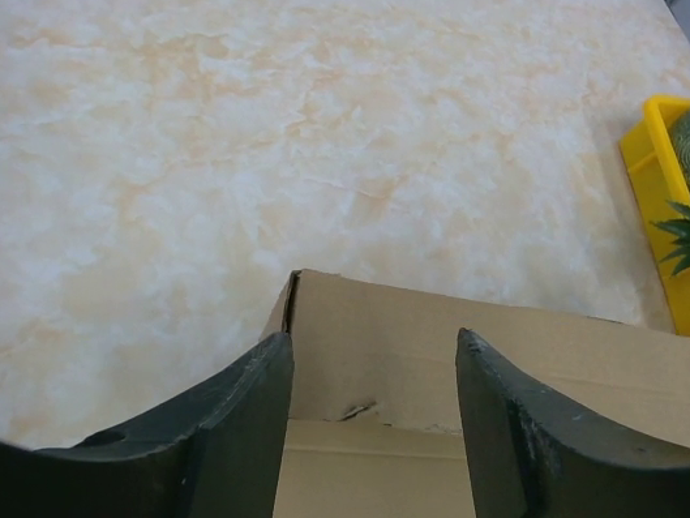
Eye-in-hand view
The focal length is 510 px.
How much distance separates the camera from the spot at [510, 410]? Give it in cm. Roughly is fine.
It's 9cm away.

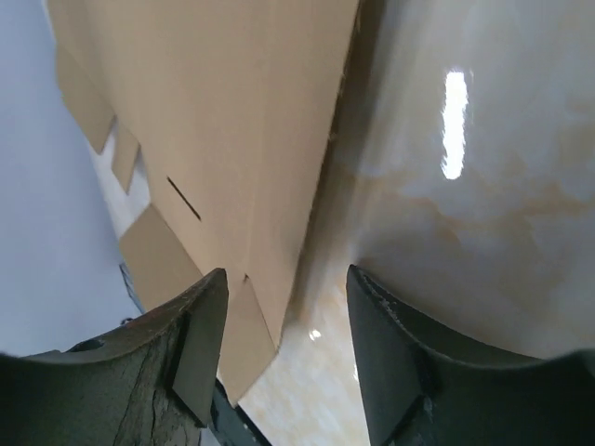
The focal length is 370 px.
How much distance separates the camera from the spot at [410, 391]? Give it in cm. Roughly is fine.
It's 7cm away.

